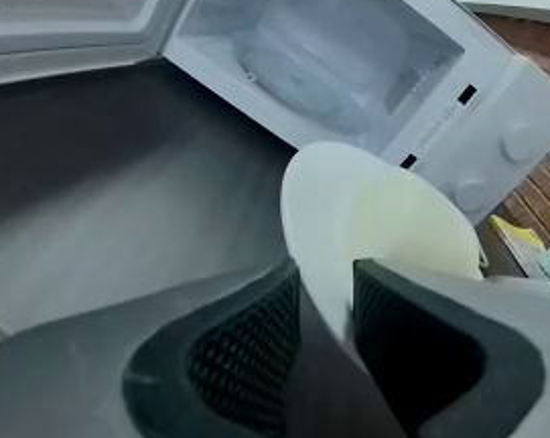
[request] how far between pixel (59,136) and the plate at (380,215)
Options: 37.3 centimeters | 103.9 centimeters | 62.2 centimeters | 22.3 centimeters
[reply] 22.3 centimeters
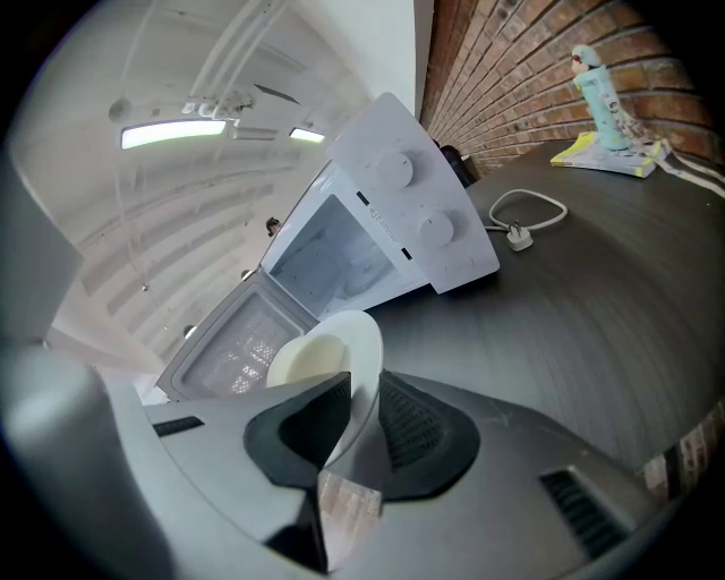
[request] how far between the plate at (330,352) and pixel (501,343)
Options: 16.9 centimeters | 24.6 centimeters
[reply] 16.9 centimeters
